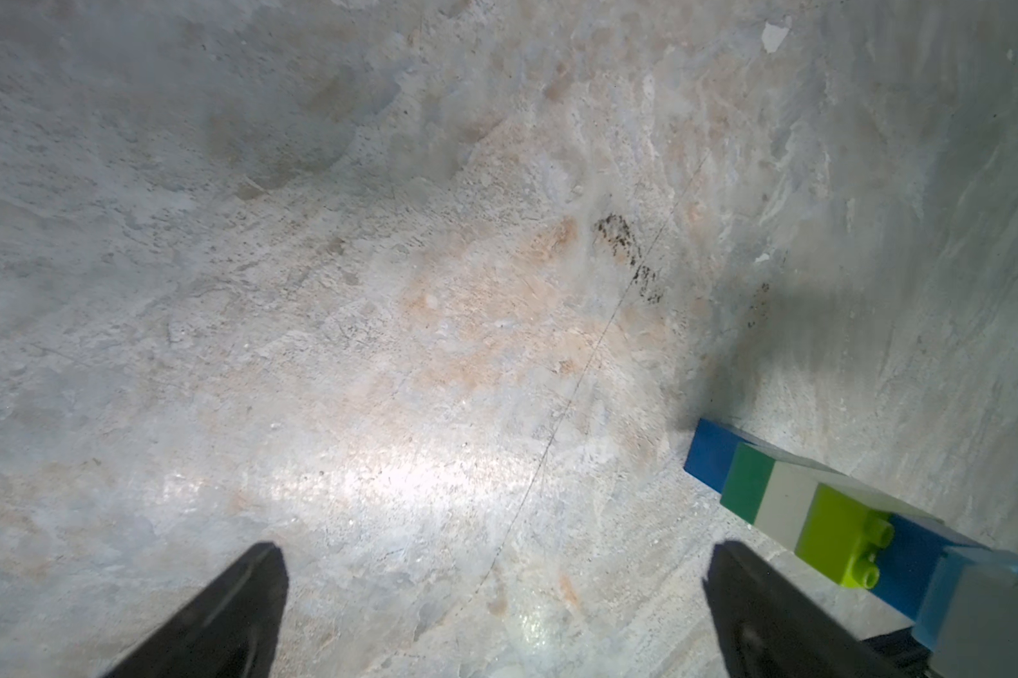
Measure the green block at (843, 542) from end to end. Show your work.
Physical size ≈ 3.2 cm
Edges: (830, 578), (860, 501)
Size in the image = √((860 − 830)² + (578 − 501)²) = 83 px
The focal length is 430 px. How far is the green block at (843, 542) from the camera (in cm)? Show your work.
Distance from the camera = focal length × physical size ÷ size in the image = 430 × 3.2 ÷ 83 = 16.6 cm
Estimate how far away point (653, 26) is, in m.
0.210
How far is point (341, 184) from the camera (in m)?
0.171
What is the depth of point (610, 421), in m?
0.237
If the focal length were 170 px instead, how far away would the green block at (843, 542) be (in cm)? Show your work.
Distance from the camera = focal length × physical size ÷ size in the image = 170 × 3.2 ÷ 83 = 6.6 cm
